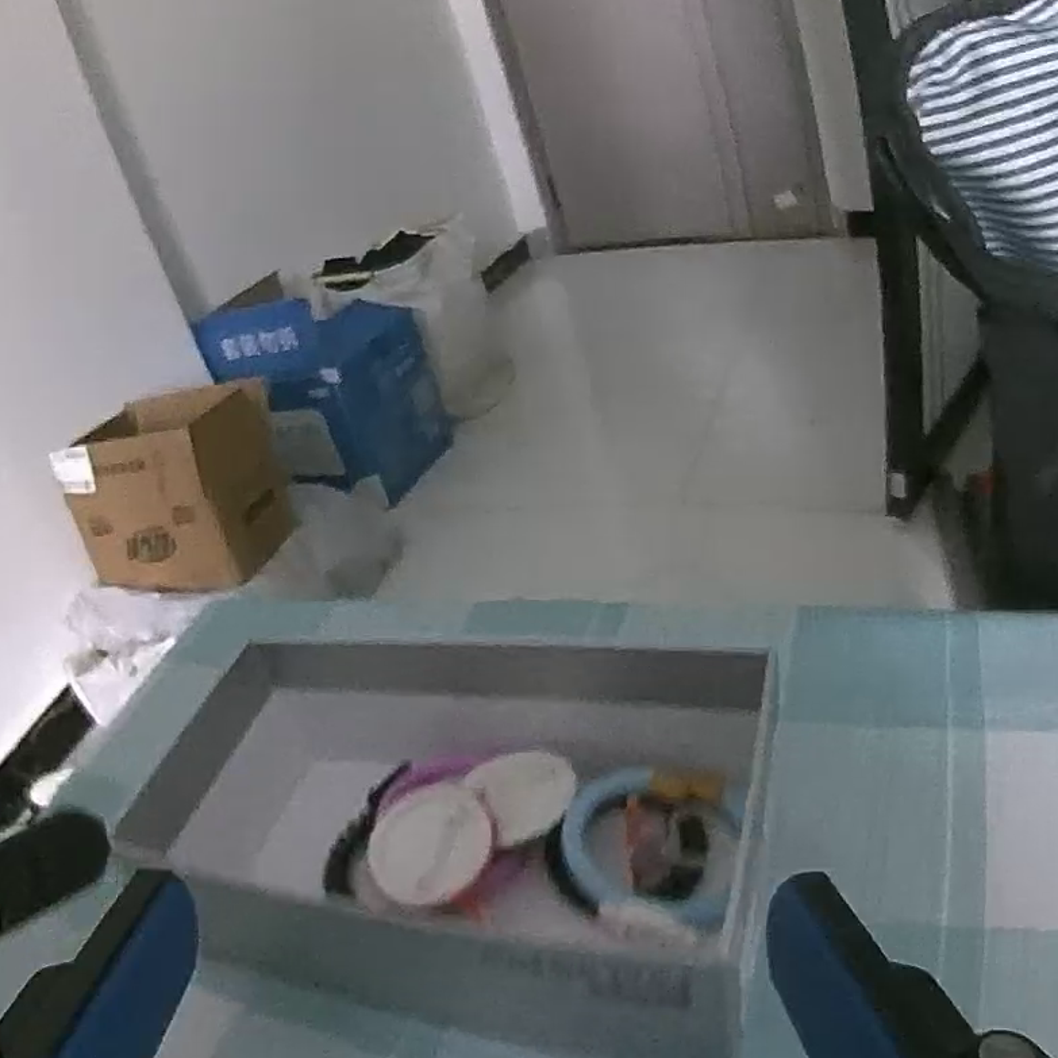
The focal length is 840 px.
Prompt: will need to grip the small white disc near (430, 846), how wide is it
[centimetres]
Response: Around 4.0 cm, I'd say.

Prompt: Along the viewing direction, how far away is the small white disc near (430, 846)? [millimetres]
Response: 243 mm from the camera.

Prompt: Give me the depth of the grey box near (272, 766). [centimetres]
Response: Roughly 29.7 cm from the viewpoint.

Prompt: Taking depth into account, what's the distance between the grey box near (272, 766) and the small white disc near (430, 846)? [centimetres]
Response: Approximately 8.4 cm.

